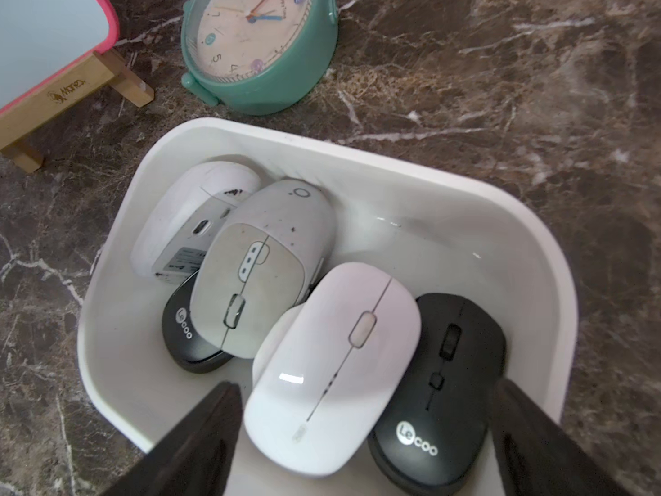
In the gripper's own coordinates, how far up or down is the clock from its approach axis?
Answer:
In the wrist camera image, the vertical offset of the clock from the gripper's pointing line is 11.2cm up.
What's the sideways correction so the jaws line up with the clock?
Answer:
Measured left/right from the fingertips, the clock sits 8.3cm to the left.
